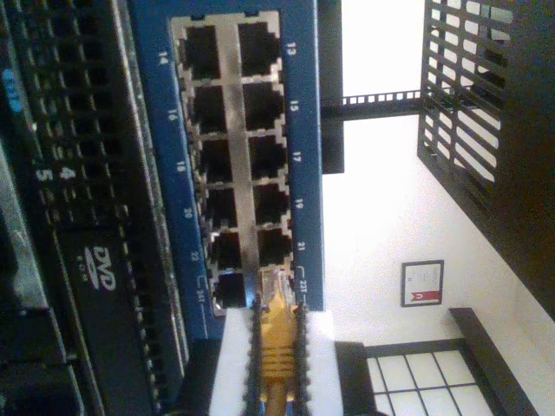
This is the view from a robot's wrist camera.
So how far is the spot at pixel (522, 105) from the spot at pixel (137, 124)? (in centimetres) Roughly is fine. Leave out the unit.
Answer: 29
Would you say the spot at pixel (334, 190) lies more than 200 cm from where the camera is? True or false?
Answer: True.
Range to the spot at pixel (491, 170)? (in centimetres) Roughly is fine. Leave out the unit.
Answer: 39
